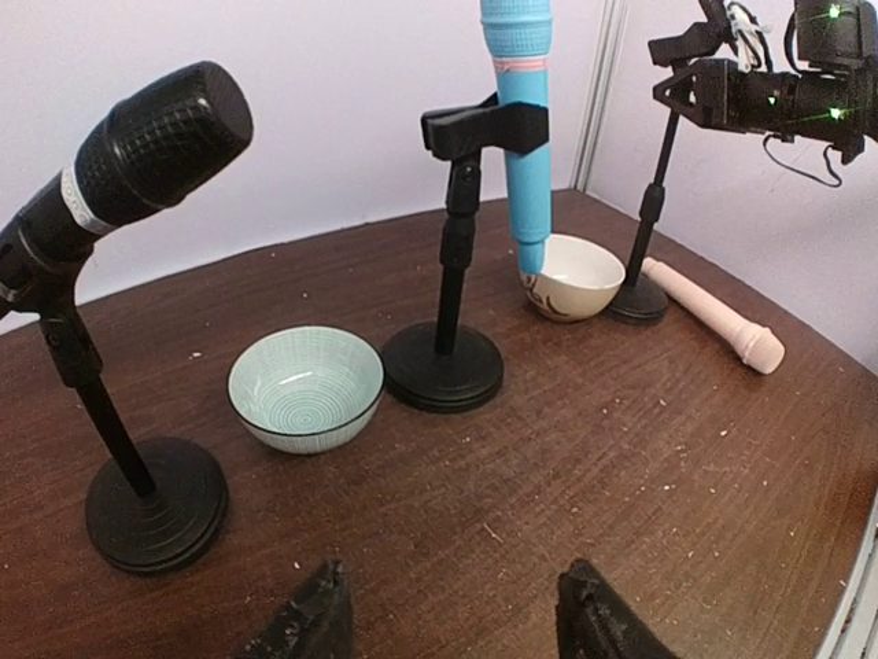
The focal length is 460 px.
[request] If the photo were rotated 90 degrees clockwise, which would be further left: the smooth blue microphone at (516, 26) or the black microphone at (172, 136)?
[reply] the black microphone
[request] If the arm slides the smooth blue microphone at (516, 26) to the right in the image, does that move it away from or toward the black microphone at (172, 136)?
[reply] away from
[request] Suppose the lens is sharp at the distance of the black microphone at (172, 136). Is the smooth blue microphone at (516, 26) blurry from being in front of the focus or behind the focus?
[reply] behind the focus
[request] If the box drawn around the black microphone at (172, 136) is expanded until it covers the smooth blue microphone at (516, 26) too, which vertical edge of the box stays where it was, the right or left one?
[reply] left
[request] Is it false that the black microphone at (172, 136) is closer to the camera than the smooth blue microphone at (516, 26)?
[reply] no
